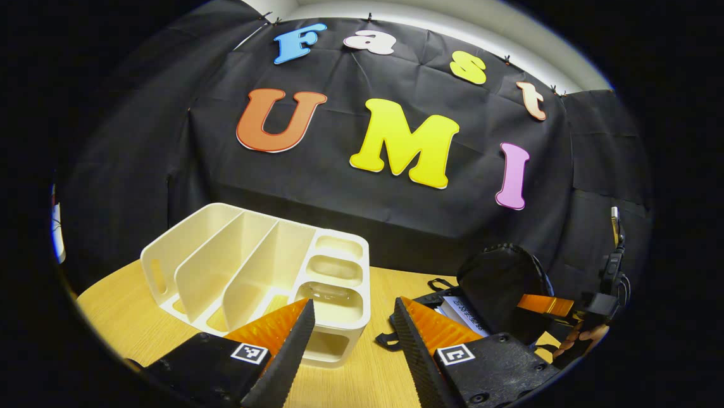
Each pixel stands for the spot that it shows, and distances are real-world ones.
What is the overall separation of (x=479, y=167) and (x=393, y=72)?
20.00 inches

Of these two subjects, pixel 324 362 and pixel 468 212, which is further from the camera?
pixel 468 212

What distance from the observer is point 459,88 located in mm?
611

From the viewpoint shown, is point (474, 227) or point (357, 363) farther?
point (474, 227)

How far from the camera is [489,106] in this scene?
2.065 feet

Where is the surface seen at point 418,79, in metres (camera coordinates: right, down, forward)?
(0.209, -0.529, 0.600)

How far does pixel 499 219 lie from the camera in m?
0.672

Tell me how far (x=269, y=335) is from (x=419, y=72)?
0.872 metres

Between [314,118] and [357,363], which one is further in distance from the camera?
[314,118]

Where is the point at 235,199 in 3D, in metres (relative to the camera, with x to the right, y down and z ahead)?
(-0.427, -0.023, 0.590)

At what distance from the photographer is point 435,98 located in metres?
0.615

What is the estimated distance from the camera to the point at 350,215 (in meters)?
0.641

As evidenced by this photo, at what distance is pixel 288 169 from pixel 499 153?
778 mm

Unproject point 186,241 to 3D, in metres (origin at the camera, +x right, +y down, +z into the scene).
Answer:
(-0.313, 0.068, 0.254)

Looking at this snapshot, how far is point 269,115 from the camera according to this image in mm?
577

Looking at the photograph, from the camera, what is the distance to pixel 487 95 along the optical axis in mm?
618

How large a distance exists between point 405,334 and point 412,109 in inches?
27.88

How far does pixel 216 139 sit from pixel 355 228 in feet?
2.038

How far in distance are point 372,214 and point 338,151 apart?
25.3cm

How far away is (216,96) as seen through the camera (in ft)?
1.719

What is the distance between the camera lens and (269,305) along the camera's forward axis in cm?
33.5
